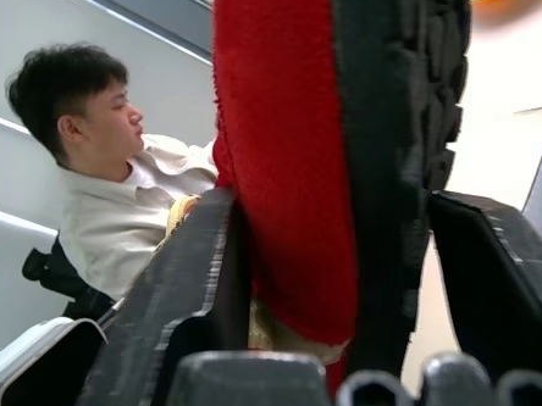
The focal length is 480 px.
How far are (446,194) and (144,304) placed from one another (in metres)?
0.054

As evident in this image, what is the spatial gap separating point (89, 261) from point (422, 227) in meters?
0.934

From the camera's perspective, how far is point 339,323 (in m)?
0.091

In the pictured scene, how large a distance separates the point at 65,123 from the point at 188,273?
930mm

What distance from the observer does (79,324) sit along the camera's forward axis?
190 millimetres

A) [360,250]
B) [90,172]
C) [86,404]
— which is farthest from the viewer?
[90,172]

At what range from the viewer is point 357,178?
73 mm

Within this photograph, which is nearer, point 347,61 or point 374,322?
point 347,61

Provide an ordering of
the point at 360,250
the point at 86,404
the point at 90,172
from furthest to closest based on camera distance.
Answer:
the point at 90,172 > the point at 360,250 > the point at 86,404

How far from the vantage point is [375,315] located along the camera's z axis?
3.43 inches

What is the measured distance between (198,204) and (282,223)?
14 mm

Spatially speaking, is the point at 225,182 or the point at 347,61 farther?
the point at 225,182

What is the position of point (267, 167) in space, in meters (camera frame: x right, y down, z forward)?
(0.000, -0.006, 0.076)

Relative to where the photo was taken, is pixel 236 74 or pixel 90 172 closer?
pixel 236 74

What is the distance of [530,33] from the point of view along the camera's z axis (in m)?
0.389

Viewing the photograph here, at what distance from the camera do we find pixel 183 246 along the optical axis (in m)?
0.070

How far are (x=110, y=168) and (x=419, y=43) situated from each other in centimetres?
93.8

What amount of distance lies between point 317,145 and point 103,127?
910 millimetres

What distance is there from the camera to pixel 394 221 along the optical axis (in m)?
0.077

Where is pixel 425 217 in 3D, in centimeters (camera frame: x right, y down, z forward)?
(2.7, 0.3, 8.1)

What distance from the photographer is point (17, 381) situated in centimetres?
15.5

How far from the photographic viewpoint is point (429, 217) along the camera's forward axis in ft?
0.276

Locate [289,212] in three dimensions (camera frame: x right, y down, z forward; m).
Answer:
(0.003, 0.002, 0.079)
